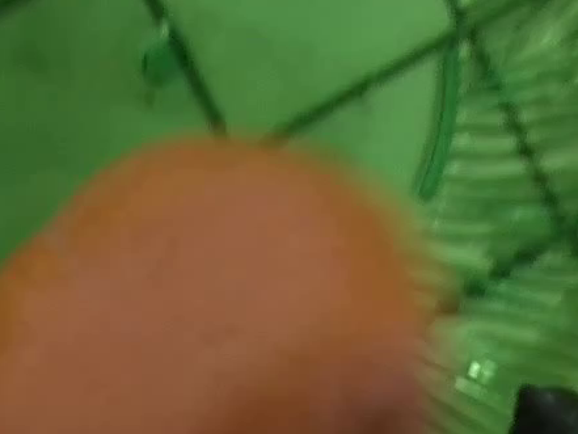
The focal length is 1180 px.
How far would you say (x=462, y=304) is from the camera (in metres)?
0.207

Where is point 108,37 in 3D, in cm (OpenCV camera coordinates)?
(-2.9, -2.9, 18.6)

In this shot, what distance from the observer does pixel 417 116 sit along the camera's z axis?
0.668 ft

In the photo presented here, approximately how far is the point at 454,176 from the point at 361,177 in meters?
0.017

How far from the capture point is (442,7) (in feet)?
0.673

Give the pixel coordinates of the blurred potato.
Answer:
(176, 375)

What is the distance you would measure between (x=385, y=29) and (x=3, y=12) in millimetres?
64

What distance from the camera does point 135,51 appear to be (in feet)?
0.615

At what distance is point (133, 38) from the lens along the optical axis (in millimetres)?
187

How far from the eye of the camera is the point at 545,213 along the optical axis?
211 millimetres

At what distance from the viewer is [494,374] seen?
0.208m

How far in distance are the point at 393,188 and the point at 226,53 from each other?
37 millimetres

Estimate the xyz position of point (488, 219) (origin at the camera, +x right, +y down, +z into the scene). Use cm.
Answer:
(3.4, 0.0, 20.8)

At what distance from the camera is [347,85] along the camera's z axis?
199 millimetres

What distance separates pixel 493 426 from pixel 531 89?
0.058 metres
